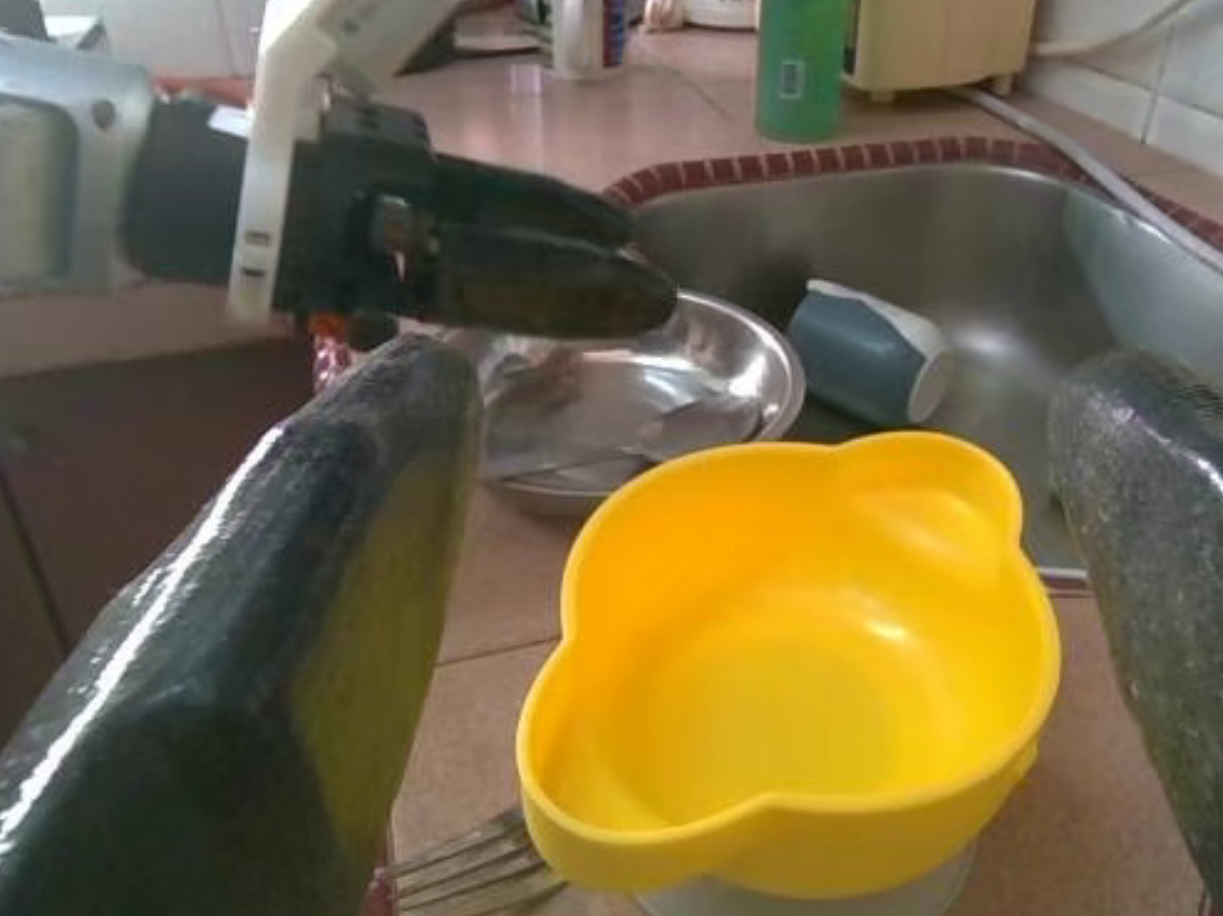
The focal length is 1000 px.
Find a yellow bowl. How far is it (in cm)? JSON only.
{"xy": [792, 696], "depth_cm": 24.8}
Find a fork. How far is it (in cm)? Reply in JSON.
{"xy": [489, 870], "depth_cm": 22.9}
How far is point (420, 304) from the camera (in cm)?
27.0
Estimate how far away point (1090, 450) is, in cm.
9.3
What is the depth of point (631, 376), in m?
0.415
